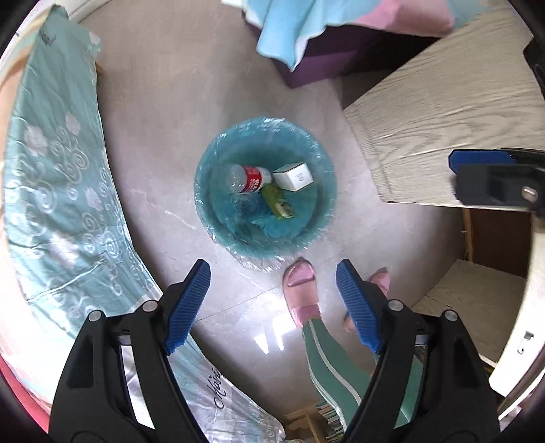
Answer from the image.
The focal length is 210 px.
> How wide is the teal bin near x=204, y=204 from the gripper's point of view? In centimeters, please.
24.2 cm
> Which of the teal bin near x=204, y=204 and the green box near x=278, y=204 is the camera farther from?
the green box
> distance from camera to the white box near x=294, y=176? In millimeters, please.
409 mm
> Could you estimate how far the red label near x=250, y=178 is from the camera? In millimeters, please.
442 mm
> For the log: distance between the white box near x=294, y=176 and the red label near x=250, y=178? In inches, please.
3.7 in
